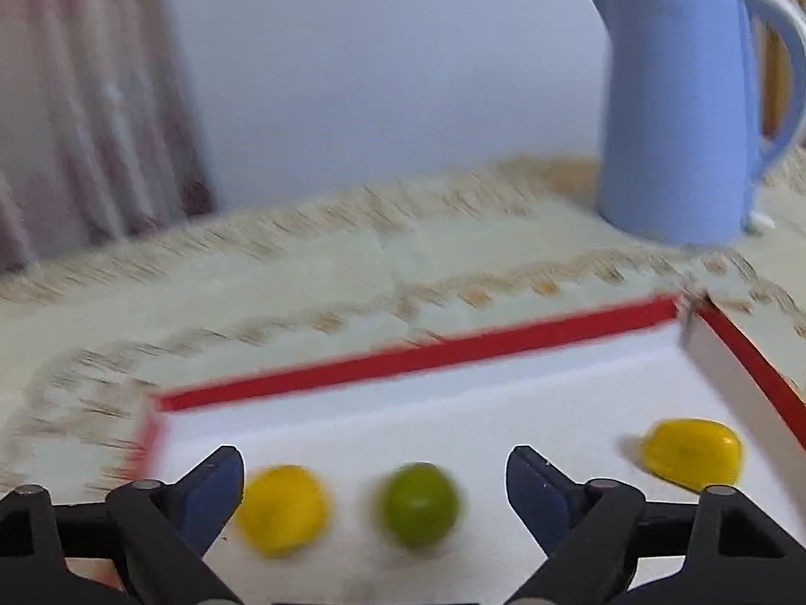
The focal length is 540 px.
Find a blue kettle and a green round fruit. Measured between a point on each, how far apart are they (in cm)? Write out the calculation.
Blue kettle: at (685, 155), depth ≈ 37.3 cm
Green round fruit: at (418, 499), depth ≈ 20.5 cm
Gap across the image ≈ 31.5 cm
Depth gap = 37.3 − 20.5 = 16.8 cm
Straight-line distance = √(gap across the image² + depth gap²) = √(31.5² + 16.8²) = 35.7 cm
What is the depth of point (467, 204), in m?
0.524
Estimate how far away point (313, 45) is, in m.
1.045
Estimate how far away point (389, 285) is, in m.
0.407
